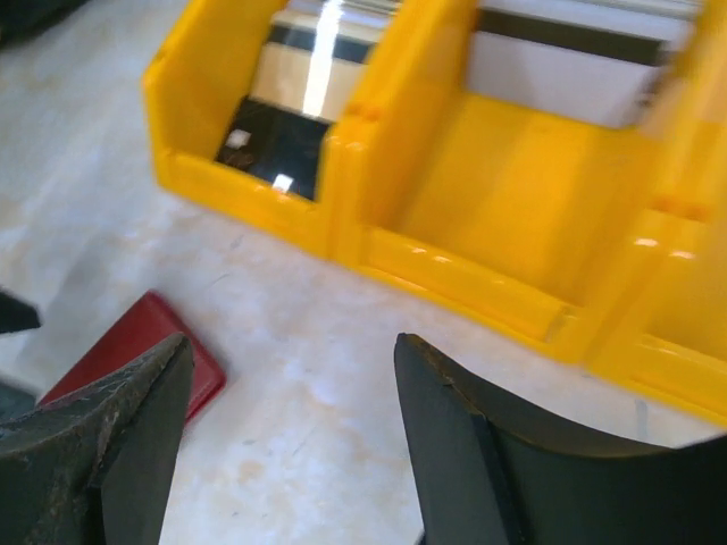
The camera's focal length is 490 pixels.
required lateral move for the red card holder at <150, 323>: left
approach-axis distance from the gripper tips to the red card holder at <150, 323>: 0.079 m
